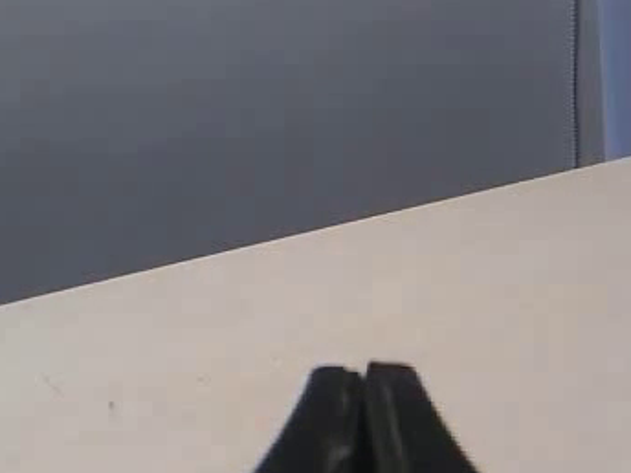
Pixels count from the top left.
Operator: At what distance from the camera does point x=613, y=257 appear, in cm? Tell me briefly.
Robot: 59.7 centimetres from the camera.
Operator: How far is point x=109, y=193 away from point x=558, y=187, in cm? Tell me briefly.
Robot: The distance is about 44.9 centimetres.
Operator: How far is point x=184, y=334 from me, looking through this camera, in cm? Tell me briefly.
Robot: Roughly 61.4 centimetres from the viewpoint.
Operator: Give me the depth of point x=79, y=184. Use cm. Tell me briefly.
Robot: Approximately 90.4 centimetres.
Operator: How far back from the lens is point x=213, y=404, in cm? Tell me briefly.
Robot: I'd say 53.2 centimetres.
